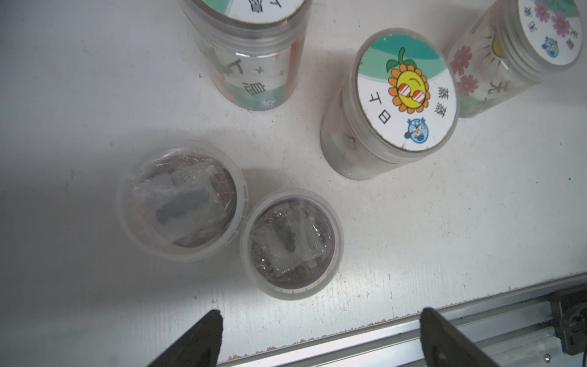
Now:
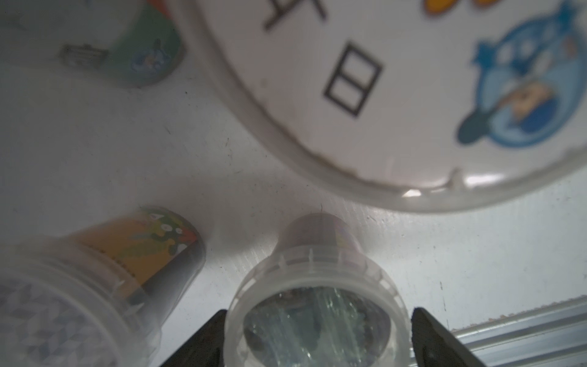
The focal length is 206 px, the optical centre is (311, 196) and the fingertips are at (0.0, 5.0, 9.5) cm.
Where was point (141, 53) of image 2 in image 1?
[271, 96]
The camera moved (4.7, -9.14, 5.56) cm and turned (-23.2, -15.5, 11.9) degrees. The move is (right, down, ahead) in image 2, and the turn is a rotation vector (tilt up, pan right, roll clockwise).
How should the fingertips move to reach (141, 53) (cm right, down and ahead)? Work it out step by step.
In image 1: (271, 96)
Lens distortion: small
With the camera's turn undone = (271, 96) rotated by (23.2, 15.5, -11.9) degrees = (287, -24)
Parallax in x = 287 - 141 = 146 px
Pixels from centre = 287 - 311 = -24 px
Depth = (focal length * move right - pixels from centre * move ahead) / parallax = (206 * 4.7 - (-24) * 5.56) / 146 = (968.2 - (-133.44)) / 146 = 1101.64 / 146 = 7.5 cm
Right of the camera: about -6.3 cm
Down from the camera: about -4.9 cm
Offset = (right, down, depth) - fingertips = (-6.3, -4.9, 7.5) - (0.0, 5.0, 9.5) = (-6.3, -9.9, -2.0) cm
Between the fingers? no
